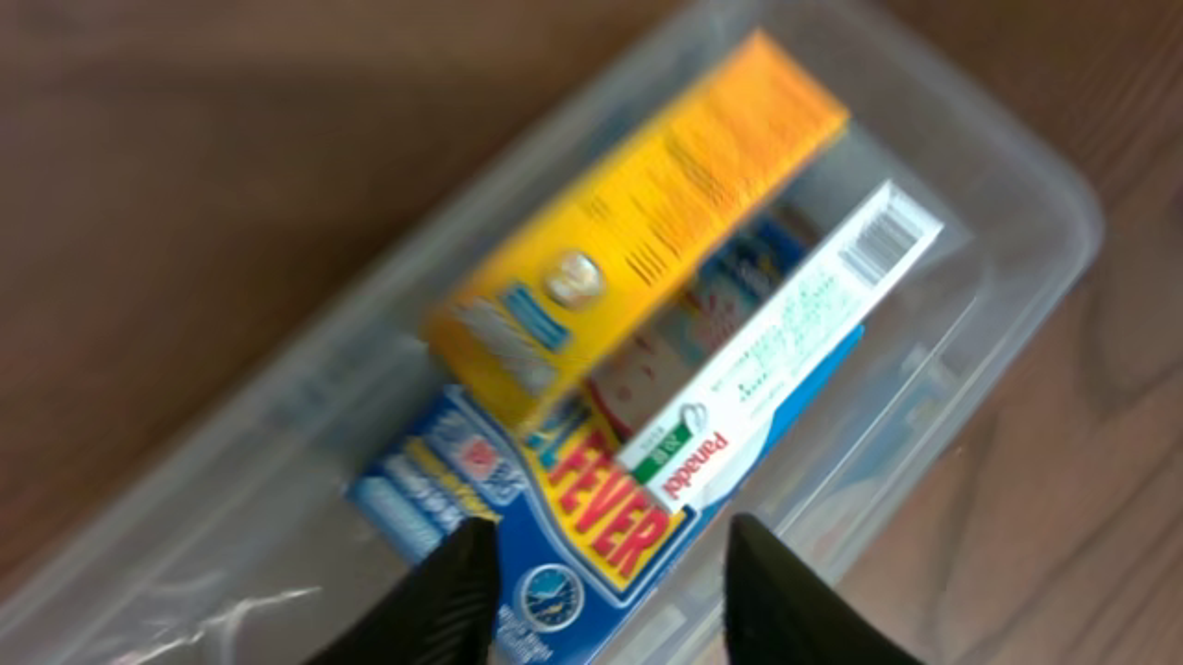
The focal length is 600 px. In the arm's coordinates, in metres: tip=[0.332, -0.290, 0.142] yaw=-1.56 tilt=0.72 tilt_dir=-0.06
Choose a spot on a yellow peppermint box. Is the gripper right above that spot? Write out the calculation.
Yellow peppermint box: at (573, 283)
Spot straight below the gripper: (572, 520)
Gap right in the image: about -0.002 m
Gap up in the image: about 0.066 m
Image right, in the arm's axes = (cos(yaw), sin(yaw)) = (cos(-1.56), sin(-1.56)) = (0.011, -1.000)
Image up, in the arm's axes = (-sin(yaw), cos(yaw)) = (1.000, 0.011)
Move = gap right * image right + gap up * image up = -0.002 * (0.011, -1.000) + 0.066 * (1.000, 0.011) = (0.066, 0.003) m
New position = tip + move = (0.332, -0.290) + (0.066, 0.003) = (0.398, -0.287) m
Length of the move = sqrt(0.066^2 + 0.003^2) = 0.066 m
Lined up (within 0.02 m)? 0.066 >= 0.02, so no
